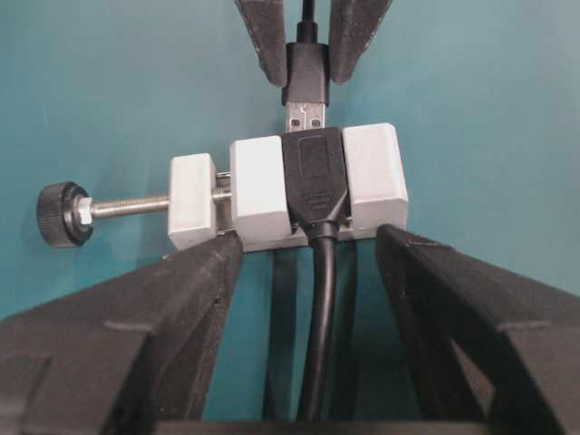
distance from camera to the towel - No towel in this image.
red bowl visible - No.
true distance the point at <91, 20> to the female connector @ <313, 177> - 0.101 m.
